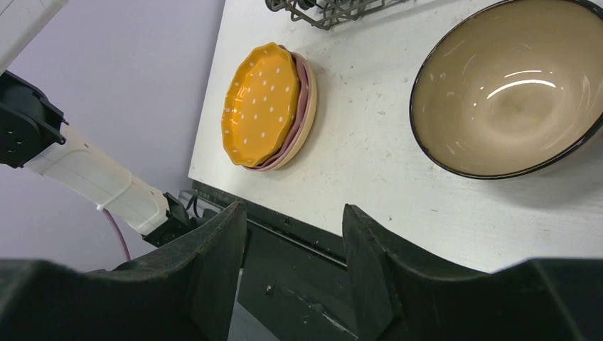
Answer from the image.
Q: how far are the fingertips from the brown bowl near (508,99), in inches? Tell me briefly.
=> Around 8.6 inches, I'd say.
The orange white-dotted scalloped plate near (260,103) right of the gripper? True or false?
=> False.
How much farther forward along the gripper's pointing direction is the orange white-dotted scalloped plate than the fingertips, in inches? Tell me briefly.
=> About 12.5 inches, forward only.
